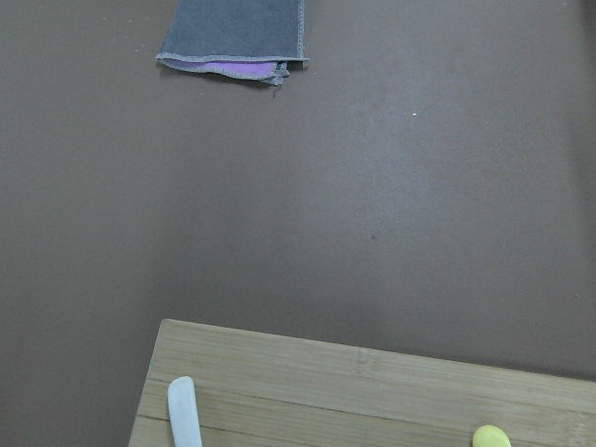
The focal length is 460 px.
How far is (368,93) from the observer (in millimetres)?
410

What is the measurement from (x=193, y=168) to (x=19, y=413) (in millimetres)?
218

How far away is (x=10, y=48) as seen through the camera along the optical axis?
1.435 ft

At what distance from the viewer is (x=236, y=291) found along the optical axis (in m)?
0.34

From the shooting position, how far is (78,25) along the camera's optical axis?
1.467ft

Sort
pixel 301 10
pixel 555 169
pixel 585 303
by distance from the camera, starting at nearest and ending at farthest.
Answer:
pixel 585 303 → pixel 555 169 → pixel 301 10

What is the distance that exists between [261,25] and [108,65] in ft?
0.49

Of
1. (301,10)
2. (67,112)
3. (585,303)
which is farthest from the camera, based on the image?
(301,10)

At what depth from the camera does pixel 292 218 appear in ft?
1.19

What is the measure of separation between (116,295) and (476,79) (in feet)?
1.17

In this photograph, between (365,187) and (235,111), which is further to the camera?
(235,111)

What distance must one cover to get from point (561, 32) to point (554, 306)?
0.27 meters

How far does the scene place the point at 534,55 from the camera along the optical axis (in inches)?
16.64

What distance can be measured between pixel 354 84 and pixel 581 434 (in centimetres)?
31.4

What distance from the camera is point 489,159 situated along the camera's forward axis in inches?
15.00

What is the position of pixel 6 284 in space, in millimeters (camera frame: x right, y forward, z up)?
(-223, 346, -47)

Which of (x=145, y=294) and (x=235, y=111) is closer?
(x=145, y=294)

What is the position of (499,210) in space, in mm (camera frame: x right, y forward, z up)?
(160, 363, 10)

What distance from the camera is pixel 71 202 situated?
14.66 inches

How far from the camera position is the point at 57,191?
0.38 meters

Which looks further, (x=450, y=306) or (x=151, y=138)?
(x=151, y=138)

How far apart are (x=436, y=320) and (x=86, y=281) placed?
26.3cm

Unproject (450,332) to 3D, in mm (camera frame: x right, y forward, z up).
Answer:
(109, 327, -77)
